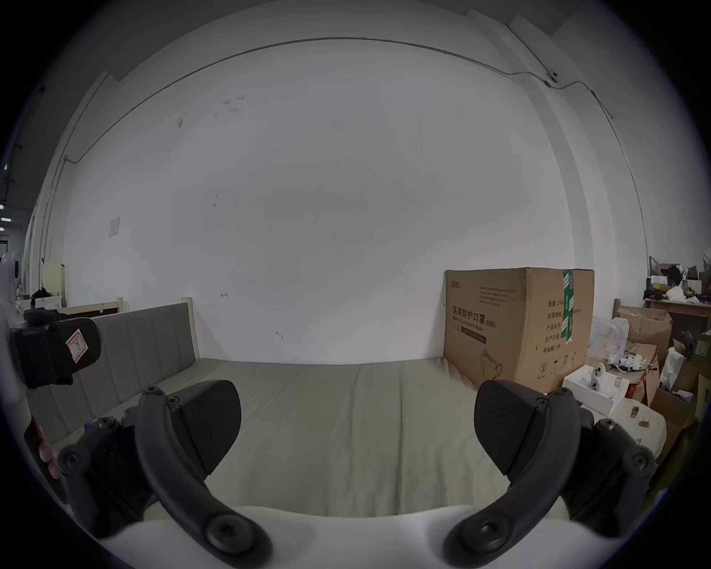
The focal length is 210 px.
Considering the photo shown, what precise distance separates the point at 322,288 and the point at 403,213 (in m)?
0.597

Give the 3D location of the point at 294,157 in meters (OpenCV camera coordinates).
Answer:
(-0.352, -0.739, 1.051)

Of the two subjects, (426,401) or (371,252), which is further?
(371,252)

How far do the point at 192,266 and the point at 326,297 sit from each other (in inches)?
34.33

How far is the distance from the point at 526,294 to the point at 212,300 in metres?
1.480

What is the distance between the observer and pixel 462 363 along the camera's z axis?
0.901m

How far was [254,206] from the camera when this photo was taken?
1053mm

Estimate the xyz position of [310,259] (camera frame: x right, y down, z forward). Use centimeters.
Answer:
(-23.2, -13.3, 107.9)

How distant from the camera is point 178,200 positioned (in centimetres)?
102.1

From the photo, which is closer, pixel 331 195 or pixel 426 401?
pixel 426 401

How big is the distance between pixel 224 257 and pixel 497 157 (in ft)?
6.237

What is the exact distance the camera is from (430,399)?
685mm

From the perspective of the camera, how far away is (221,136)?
1016 mm

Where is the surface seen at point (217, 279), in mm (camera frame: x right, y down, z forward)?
(-802, -33, 1058)

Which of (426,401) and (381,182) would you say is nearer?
(426,401)

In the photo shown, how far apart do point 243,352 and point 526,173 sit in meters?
2.282

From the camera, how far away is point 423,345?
1.120 m

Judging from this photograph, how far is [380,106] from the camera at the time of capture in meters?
1.053

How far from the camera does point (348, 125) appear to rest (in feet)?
3.457

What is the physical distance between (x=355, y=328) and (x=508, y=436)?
106.7cm

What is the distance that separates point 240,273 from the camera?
1.064 metres
